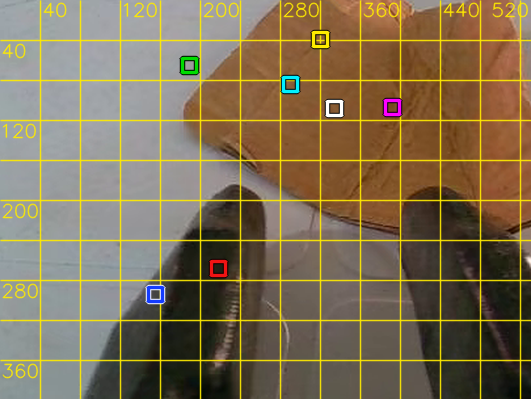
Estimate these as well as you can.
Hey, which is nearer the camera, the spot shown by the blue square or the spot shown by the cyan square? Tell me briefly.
Going with the spot shown by the blue square.
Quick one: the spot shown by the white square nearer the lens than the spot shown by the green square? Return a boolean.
true
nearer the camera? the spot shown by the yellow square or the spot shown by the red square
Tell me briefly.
I'd say the spot shown by the red square.
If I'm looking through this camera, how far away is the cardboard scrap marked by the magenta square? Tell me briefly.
Estimated at 14.9 cm.
